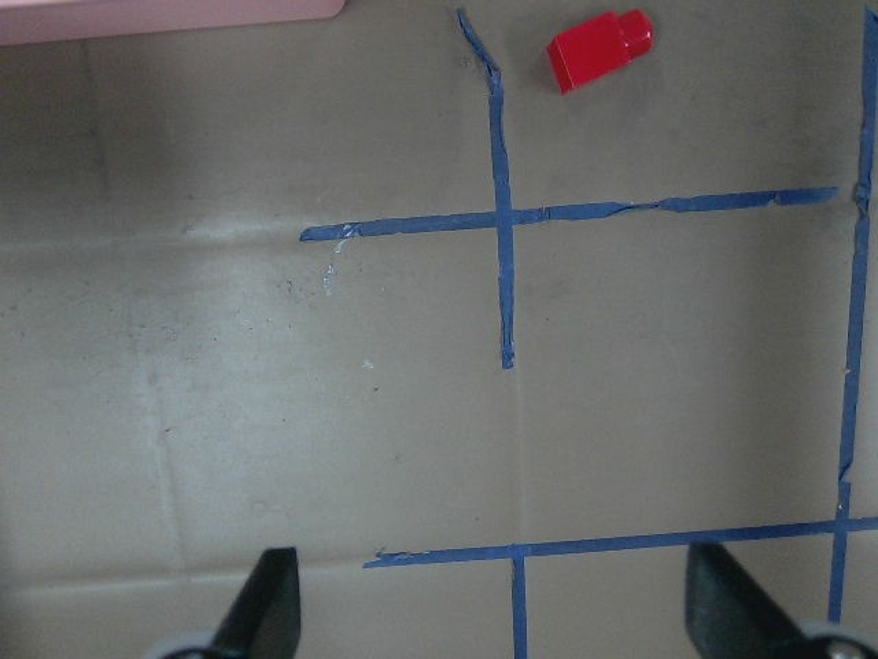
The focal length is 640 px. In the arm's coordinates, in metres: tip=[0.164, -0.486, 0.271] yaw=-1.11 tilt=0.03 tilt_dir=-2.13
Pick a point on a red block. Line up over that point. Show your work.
Red block: at (598, 47)
Going straight down, the gripper lands at: (453, 357)
Gap right in the picture ≈ 0.087 m
Gap up in the picture ≈ 0.187 m
Picture right, in the arm's axes = (cos(yaw), sin(yaw)) = (cos(-1.11), sin(-1.11)) = (0.445, -0.896)
Picture up, in the arm's axes = (-sin(yaw), cos(yaw)) = (0.896, 0.445)
Move = gap right * picture right + gap up * picture up = 0.087 * (0.445, -0.896) + 0.187 * (0.896, 0.445) = (0.206, 0.005) m
Target = tip + move = (0.164, -0.486) + (0.206, 0.005) = (0.370, -0.481) m
Distance to move = sqrt(0.206^2 + 0.005^2) = 0.206 m
Lined up before the move (within 0.02 m)? 0.206 >= 0.02, so no
